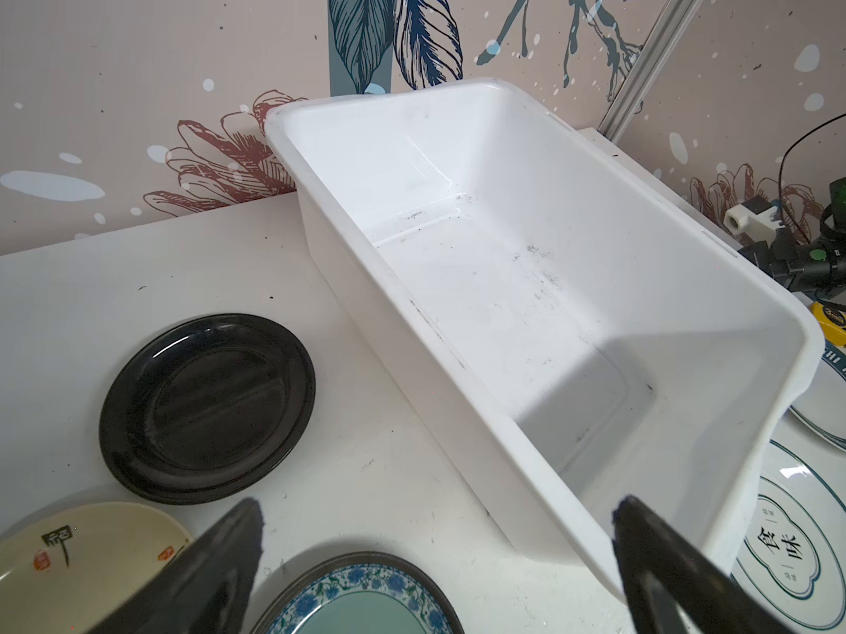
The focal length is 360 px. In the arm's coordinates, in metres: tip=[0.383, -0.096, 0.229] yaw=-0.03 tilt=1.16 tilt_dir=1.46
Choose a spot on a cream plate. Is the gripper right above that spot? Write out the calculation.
Cream plate: pixel (41, 582)
Spot straight below the gripper: (377, 583)
Offset right in the picture ≈ -0.206 m
Offset up in the picture ≈ -0.001 m
Picture right, in the arm's axes = (cos(yaw), sin(yaw)) = (cos(-0.03), sin(-0.03)) = (1.000, -0.030)
Picture up, in the arm's axes = (-sin(yaw), cos(yaw)) = (0.030, 1.000)
Move = offset right × picture right + offset up × picture up = -0.206 × (1.000, -0.030) + (-0.001) × (0.030, 1.000) = (-0.206, 0.005) m
New position = tip + move = (0.383, -0.096) + (-0.206, 0.005) = (0.177, -0.091) m
Distance to move = √((-0.206)² + 0.005²) = 0.206 m
Lined up (within 0.02 m)? 0.206 ≥ 0.02, so no
